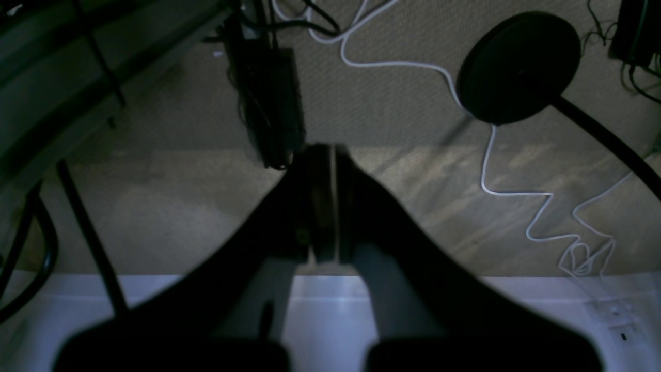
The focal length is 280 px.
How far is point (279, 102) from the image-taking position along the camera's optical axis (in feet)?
1.88

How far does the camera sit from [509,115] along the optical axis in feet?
2.04

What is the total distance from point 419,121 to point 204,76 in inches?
18.95

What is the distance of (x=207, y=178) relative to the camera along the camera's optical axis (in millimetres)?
766

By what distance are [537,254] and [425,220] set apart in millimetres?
490

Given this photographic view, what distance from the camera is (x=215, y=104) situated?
627 millimetres

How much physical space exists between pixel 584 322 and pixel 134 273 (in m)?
1.71

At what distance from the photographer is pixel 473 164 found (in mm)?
753

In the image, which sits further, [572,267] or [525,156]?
[572,267]

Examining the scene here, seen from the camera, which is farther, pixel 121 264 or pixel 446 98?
pixel 121 264

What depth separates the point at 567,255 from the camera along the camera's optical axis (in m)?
1.02

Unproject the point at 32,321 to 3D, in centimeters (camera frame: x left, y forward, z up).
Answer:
(117.9, 109.0, -53.3)

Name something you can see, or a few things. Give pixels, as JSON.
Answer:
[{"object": "white cable", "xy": [485, 155]}]

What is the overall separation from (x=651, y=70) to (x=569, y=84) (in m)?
0.16

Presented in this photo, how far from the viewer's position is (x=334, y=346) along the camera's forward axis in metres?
1.00

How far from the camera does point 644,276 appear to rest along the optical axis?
1.12 metres

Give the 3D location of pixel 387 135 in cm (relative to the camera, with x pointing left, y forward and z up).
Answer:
(-13.5, 69.0, 12.4)
